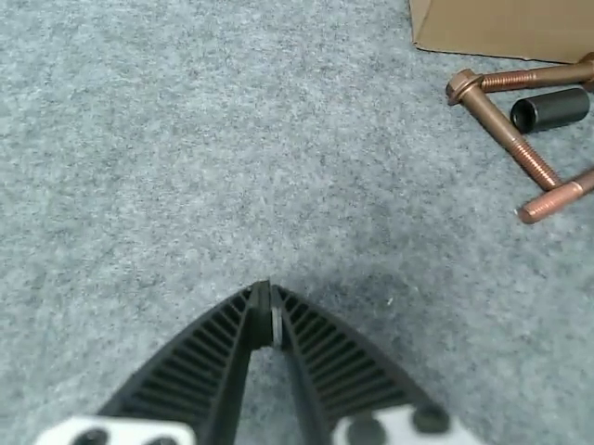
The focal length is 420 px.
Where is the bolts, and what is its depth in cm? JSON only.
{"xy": [506, 130], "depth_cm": 21.1}
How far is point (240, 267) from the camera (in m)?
0.179
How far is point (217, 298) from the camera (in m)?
0.172
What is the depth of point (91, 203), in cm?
18.6
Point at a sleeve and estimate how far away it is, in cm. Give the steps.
Pixel: (549, 108)
Edges: (546, 94), (554, 128)
Size in pixels = √((554 - 546)² + (128 - 94)²) = 35 px
Actual size ≈ 1.8 cm
Depth = focal length · actual size / size in pixels = 420 · 1.8 / 35 = 21.6 cm
